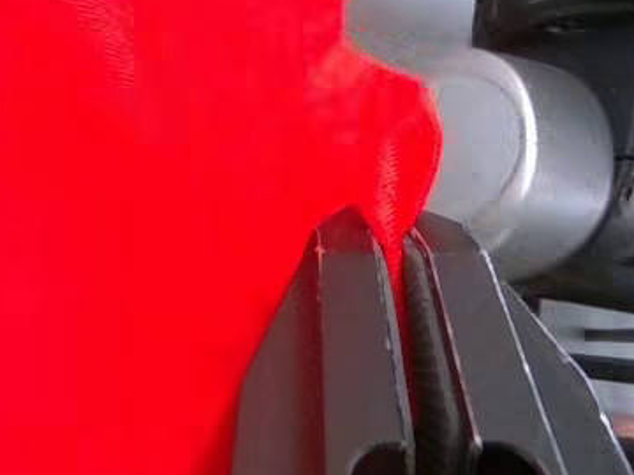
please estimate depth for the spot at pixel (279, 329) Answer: Looks like 7.2 cm.
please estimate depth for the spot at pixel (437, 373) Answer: Looks like 6.8 cm.
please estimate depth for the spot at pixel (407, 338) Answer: Looks like 7.5 cm.
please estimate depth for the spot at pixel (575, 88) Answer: Looks like 23.6 cm.
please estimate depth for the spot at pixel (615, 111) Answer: Looks like 23.7 cm.
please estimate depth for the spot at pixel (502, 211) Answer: Looks like 22.8 cm.
